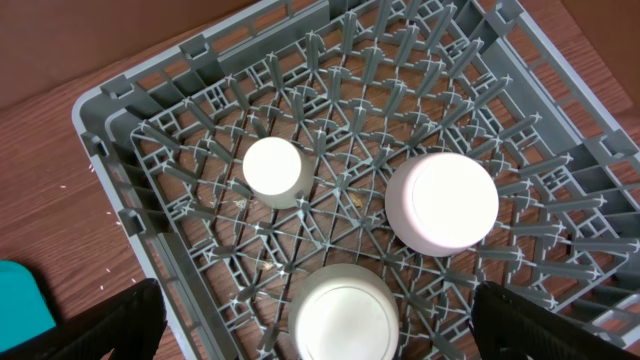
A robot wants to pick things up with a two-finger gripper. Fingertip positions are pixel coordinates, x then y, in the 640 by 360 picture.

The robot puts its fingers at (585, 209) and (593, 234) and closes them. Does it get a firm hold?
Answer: No

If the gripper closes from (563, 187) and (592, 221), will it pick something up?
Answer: Yes

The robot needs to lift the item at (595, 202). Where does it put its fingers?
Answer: [[571, 189], [579, 219]]

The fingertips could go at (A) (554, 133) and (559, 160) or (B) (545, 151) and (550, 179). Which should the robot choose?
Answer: B

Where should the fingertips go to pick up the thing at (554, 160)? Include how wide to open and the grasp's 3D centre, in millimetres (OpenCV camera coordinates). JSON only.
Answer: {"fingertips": [[541, 151], [546, 180]], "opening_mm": 34, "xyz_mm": [269, -15, 382]}

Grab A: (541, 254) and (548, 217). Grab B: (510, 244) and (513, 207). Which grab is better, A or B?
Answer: A

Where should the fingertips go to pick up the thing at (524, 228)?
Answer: [[531, 246], [548, 219]]

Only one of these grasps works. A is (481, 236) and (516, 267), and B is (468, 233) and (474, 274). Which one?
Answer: A

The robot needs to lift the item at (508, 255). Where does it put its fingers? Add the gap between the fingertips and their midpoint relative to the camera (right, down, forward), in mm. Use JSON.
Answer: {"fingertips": [[482, 268], [514, 238]], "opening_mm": 54, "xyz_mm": [217, 89, 384]}

